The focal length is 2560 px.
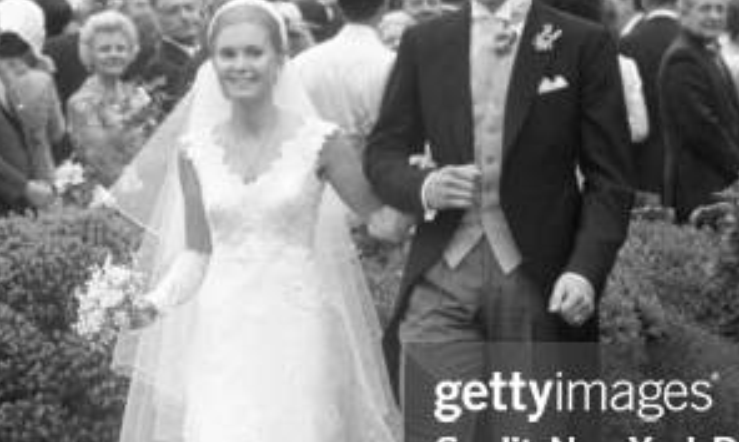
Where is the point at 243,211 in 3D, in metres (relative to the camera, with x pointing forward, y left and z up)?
(7.88, 0.39, 0.03)

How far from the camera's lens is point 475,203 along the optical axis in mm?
7303

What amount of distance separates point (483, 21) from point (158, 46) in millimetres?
7316

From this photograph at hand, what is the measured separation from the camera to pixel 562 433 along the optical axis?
7492mm

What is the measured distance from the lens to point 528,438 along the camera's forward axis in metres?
7.40

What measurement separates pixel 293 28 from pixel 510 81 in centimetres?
690

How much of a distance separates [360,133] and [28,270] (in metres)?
2.14

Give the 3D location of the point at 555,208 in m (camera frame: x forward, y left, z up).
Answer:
(7.35, -0.53, 0.04)

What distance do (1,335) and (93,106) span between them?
167 inches

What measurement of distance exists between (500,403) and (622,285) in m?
2.51

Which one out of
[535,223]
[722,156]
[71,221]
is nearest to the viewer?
[535,223]

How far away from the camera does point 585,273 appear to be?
726 cm

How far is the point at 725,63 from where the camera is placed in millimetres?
13279

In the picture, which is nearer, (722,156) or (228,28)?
(228,28)

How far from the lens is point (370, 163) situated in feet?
25.1

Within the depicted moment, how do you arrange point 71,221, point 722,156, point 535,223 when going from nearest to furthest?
point 535,223 < point 71,221 < point 722,156

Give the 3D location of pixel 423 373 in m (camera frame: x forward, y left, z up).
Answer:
(7.37, -0.15, -0.44)

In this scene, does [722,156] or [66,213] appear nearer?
[66,213]

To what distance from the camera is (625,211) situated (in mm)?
7366

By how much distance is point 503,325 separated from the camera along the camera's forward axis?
733 cm

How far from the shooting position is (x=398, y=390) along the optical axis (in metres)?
7.82

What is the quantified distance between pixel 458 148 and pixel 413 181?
0.16 metres

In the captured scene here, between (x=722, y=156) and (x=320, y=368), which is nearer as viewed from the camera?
(x=320, y=368)
